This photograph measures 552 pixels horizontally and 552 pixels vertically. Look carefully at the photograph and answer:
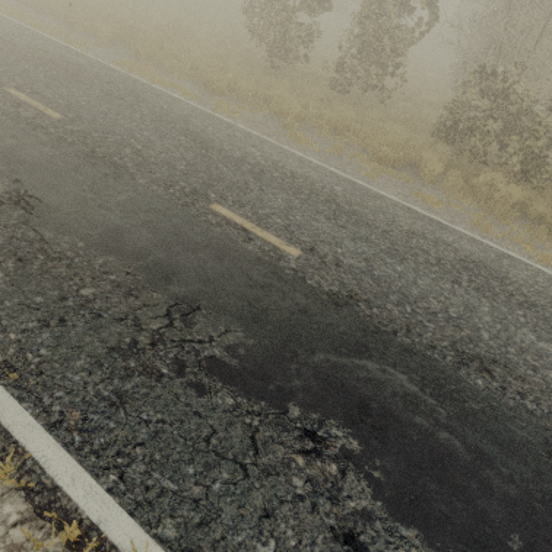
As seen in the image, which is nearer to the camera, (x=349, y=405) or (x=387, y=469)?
(x=387, y=469)

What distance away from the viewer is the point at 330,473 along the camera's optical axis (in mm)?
3617

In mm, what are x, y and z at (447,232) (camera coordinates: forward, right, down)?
(8004, 2938, -748)

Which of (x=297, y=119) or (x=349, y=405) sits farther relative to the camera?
(x=297, y=119)

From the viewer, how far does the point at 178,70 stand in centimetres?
1340

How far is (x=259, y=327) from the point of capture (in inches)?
186

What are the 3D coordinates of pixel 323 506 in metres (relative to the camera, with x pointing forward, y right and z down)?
(3.41, 0.34, 1.64)

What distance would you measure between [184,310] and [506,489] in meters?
3.21

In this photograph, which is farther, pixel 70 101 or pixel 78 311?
pixel 70 101

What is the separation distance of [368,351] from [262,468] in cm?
179

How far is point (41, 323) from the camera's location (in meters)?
4.17

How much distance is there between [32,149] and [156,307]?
149 inches

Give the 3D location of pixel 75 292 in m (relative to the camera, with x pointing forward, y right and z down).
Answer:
(4.56, -1.96, 0.16)

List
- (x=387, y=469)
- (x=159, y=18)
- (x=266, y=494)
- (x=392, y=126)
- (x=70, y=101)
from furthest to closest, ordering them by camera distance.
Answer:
(x=159, y=18) → (x=392, y=126) → (x=70, y=101) → (x=387, y=469) → (x=266, y=494)

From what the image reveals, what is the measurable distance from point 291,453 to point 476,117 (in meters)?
10.5

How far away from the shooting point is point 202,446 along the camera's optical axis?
3.57 meters

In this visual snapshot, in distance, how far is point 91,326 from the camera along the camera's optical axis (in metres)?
4.26

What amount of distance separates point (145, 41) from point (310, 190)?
29.5 feet

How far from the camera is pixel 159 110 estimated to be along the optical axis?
956 centimetres

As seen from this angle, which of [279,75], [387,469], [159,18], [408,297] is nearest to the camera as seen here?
[387,469]

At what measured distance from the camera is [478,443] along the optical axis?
4.16m

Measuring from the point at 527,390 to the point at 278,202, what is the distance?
4164 mm

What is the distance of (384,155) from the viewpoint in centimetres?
1073
